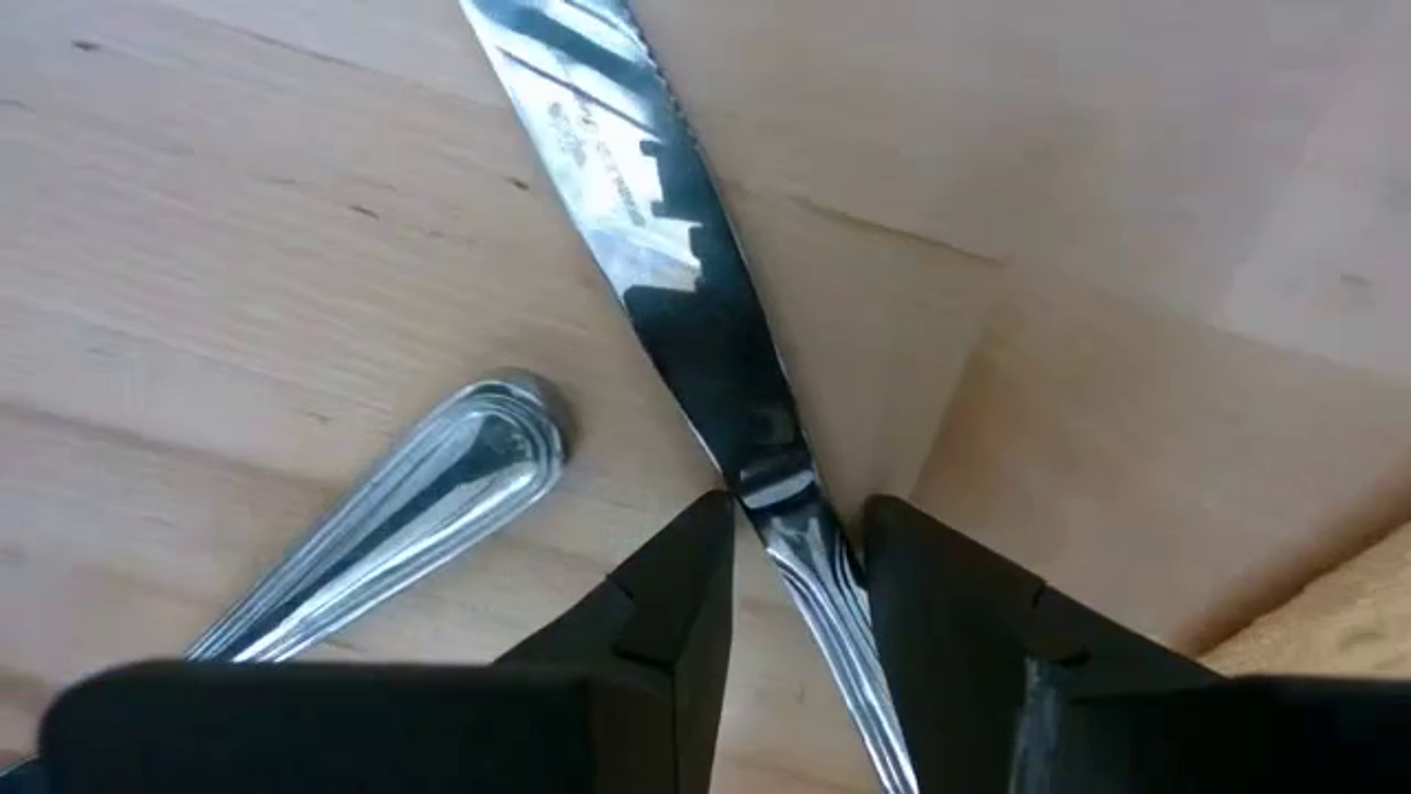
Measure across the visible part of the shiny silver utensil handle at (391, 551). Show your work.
Physical size ≈ 1.7 cm
Opposite edges: (350, 495), (414, 582)
Size in the image = √((414 − 350)² + (582 − 495)²) = 108 px
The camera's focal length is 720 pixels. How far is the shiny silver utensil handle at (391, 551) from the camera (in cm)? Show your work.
Depth = focal length × physical size ÷ size in the image = 720 × 1.7 ÷ 108 = 11.3 cm
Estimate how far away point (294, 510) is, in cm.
11.7
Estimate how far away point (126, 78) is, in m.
0.097
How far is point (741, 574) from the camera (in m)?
0.114
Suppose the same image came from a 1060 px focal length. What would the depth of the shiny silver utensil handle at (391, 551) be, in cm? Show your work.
Depth = focal length × physical size ÷ size in the image = 1060 × 1.7 ÷ 108 = 16.7 cm
